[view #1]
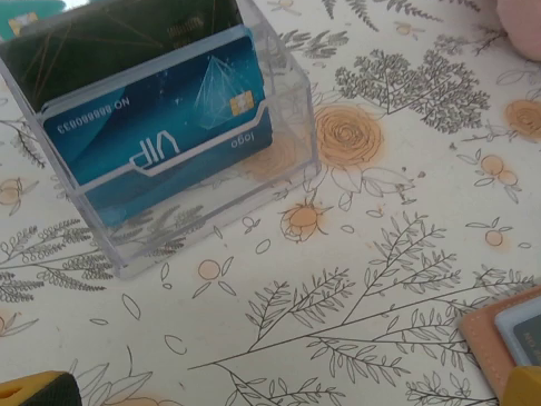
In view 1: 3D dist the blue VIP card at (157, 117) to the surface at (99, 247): 6 centimetres
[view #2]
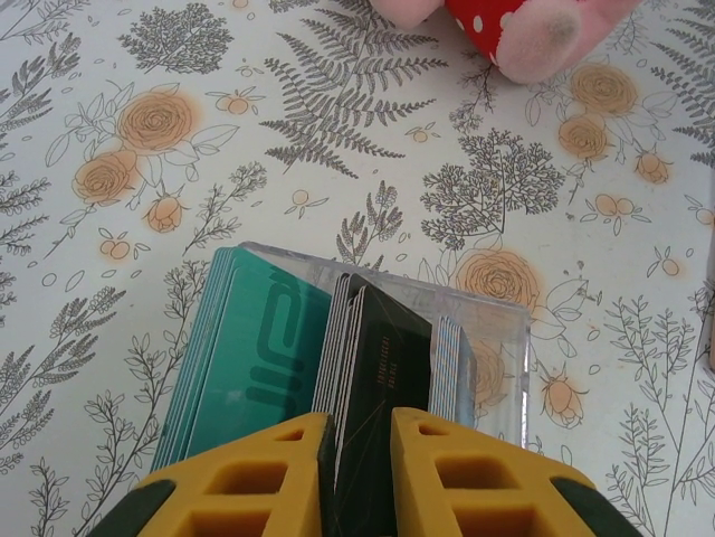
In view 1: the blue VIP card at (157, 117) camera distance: 18 centimetres
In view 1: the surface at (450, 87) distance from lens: 25 centimetres
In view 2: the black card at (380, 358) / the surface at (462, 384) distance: 3 centimetres
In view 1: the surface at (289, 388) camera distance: 17 centimetres
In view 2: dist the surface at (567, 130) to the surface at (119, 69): 25 centimetres
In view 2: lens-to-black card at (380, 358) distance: 14 centimetres
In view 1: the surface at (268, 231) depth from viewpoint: 20 centimetres
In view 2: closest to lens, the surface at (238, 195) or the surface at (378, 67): the surface at (238, 195)
